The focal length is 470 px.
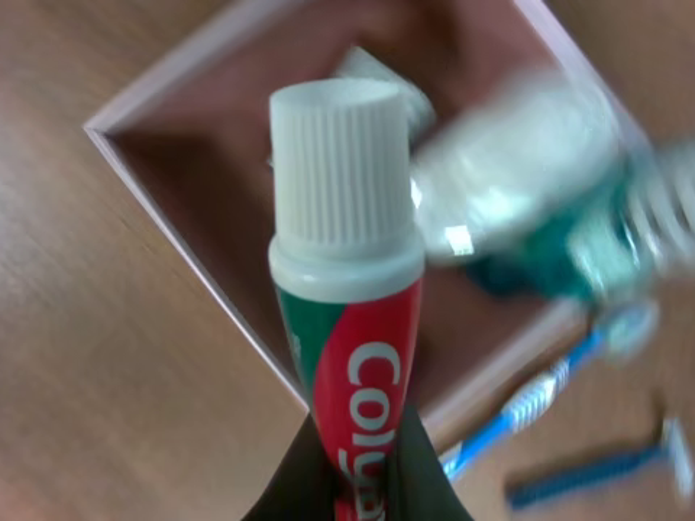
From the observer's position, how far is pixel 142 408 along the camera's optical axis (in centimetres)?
29.0

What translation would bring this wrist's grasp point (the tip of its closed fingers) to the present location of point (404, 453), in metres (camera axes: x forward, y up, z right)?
(-0.023, 0.005, 0.009)

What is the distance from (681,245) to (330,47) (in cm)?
23.2

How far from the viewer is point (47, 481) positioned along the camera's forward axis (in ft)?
0.943

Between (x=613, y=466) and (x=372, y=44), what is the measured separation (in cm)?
31.2

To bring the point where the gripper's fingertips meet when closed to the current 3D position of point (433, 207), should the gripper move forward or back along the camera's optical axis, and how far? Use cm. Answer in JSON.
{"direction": "forward", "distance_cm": 9.5}

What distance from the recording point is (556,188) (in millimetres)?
168

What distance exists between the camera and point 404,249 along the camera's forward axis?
6.1 centimetres

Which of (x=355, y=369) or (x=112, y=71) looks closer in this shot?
(x=355, y=369)

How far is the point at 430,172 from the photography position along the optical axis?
7.52 inches

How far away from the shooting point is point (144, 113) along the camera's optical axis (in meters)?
0.211

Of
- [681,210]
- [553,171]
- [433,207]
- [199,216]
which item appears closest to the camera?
[681,210]

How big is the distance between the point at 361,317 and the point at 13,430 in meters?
0.322

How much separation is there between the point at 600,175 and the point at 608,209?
12 mm

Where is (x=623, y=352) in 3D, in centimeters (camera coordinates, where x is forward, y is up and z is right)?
(30.3, -6.0, 17.9)

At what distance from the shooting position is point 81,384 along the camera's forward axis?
28.9 centimetres

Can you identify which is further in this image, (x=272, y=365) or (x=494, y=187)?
(x=272, y=365)

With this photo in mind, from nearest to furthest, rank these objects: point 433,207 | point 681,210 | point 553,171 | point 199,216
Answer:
point 681,210 < point 553,171 < point 433,207 < point 199,216

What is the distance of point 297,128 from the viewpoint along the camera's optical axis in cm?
5.6

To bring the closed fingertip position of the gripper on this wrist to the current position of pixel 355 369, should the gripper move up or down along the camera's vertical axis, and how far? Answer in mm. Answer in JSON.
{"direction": "up", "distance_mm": 19}

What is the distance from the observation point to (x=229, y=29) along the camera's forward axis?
0.671 feet

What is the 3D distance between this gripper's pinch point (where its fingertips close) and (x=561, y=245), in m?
0.118

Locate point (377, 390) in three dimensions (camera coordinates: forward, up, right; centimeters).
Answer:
(6.7, -1.8, 0.4)

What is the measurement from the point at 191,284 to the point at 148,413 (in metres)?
0.084

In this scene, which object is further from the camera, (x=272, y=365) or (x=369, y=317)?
(x=272, y=365)

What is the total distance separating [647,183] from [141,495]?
1.032ft

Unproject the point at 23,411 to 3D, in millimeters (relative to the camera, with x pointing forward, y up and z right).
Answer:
(287, -93, -200)
